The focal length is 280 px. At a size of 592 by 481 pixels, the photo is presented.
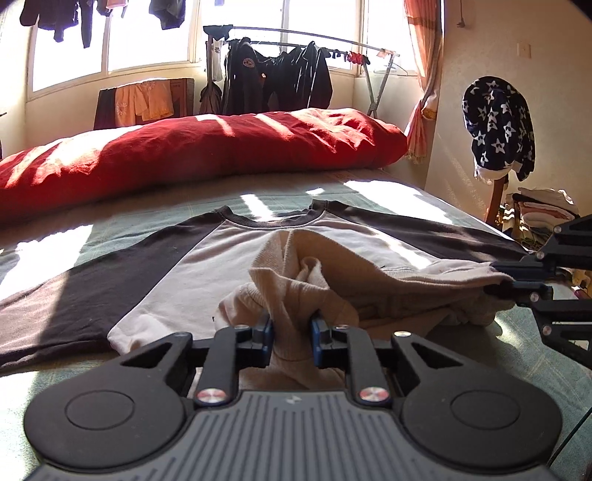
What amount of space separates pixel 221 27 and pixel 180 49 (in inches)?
30.95

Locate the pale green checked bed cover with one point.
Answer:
(441,216)

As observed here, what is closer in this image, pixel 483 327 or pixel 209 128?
pixel 483 327

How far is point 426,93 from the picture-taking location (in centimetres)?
152.0

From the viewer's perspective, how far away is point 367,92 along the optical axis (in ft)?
7.192

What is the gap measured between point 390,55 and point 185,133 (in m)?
1.975

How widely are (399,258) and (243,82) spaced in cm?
133.5

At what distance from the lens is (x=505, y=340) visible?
8.62 inches

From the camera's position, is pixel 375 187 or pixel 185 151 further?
pixel 375 187

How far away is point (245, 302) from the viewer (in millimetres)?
151

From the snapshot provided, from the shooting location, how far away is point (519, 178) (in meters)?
0.847

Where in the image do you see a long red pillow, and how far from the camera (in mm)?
(207, 148), 583 mm

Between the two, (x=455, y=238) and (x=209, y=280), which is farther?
(x=455, y=238)

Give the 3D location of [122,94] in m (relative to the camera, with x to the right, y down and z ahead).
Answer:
(-1.036, -0.942, 1.240)

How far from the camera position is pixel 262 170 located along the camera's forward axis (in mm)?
661

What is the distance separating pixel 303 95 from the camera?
161.2 cm

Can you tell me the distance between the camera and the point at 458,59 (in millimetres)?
1209

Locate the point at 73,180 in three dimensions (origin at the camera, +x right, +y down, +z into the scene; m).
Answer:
(-0.486, -0.154, 0.455)

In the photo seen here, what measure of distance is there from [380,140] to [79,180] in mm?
841
